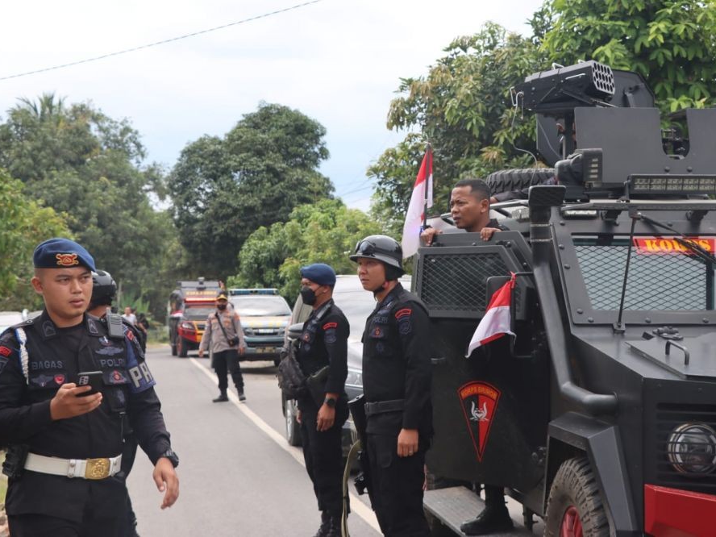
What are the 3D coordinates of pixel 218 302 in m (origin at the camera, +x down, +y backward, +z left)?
(0.56, -15.53, 2.28)

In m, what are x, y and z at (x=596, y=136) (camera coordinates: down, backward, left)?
(-0.79, -5.66, -1.43)

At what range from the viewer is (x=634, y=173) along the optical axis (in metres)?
5.52

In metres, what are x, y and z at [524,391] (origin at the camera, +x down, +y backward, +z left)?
(0.68, -5.22, -0.92)

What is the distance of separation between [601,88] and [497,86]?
7736 millimetres

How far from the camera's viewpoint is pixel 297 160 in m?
42.3

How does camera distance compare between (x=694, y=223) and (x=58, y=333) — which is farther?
(x=694, y=223)

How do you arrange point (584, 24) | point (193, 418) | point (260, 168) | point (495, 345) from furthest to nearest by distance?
point (260, 168)
point (193, 418)
point (584, 24)
point (495, 345)

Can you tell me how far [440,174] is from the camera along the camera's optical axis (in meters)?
15.1

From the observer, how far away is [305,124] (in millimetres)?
42573

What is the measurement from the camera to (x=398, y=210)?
16772 mm

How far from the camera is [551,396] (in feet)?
16.4

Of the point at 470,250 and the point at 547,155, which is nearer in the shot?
the point at 470,250

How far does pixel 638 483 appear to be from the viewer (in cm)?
388

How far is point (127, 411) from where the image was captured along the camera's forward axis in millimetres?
4172

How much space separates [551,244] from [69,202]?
43.4 m

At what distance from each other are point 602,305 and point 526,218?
40.5 inches

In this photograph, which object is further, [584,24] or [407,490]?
[584,24]

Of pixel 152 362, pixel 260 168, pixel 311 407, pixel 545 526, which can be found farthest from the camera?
pixel 260 168

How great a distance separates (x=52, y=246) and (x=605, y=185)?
3140 millimetres

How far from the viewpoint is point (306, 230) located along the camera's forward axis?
27761mm

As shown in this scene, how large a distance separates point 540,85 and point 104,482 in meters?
4.43

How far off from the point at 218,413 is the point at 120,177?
36310 millimetres
